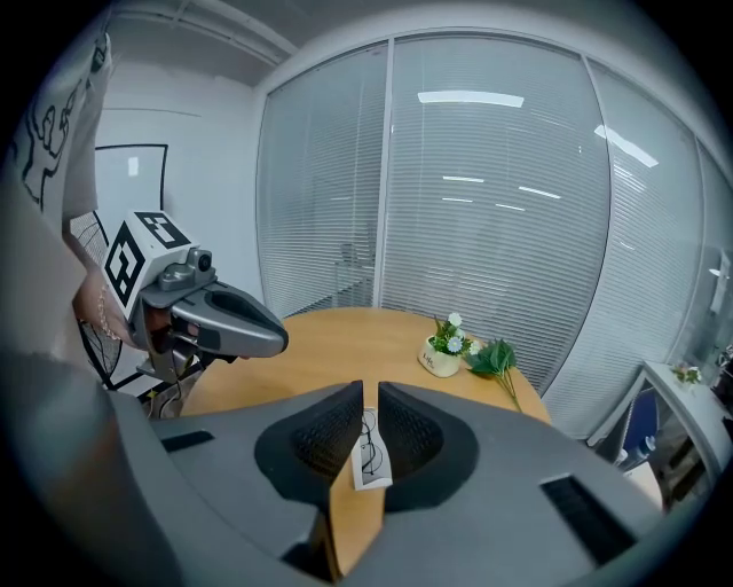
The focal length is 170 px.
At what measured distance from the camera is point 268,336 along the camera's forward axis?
143 mm

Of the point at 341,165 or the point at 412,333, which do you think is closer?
the point at 412,333

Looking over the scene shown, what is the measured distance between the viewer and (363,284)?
1026 millimetres

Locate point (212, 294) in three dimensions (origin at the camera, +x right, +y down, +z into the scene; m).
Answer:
(-0.161, 0.000, 0.144)

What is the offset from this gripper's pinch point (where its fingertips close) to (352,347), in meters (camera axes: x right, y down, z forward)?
(-0.049, 0.136, 0.486)

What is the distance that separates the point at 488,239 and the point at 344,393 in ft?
2.843

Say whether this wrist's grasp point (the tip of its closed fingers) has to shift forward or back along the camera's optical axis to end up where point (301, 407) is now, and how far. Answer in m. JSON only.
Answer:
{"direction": "back", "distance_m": 0.046}

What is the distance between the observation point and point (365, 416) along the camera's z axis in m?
0.335

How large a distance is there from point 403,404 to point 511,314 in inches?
36.21

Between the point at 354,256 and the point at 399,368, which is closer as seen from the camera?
the point at 399,368

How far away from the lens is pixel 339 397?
0.079m

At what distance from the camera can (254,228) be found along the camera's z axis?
138.8cm

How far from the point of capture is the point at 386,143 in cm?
73.4

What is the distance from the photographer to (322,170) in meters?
0.946

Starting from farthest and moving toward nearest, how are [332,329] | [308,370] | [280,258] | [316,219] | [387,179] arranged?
[280,258]
[316,219]
[387,179]
[332,329]
[308,370]

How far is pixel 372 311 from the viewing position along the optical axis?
35.02 inches

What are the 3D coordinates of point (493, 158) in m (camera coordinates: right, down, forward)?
(0.561, -0.609, 0.559)

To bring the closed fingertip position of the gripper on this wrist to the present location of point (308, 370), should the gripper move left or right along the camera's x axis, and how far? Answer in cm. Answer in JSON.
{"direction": "left", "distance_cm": 16.6}

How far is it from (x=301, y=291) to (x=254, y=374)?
92.0 cm

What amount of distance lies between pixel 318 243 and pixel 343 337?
715 millimetres

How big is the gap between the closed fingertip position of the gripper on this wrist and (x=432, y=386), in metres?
0.430

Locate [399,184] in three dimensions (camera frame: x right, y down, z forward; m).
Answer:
(0.157, -0.557, 0.783)

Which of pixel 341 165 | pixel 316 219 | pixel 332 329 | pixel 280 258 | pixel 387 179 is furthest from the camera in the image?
pixel 280 258

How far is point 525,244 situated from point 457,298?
0.407m

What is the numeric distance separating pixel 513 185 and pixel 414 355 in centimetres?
84.7

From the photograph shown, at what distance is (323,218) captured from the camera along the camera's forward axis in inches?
40.82

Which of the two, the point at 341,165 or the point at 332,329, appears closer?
the point at 332,329
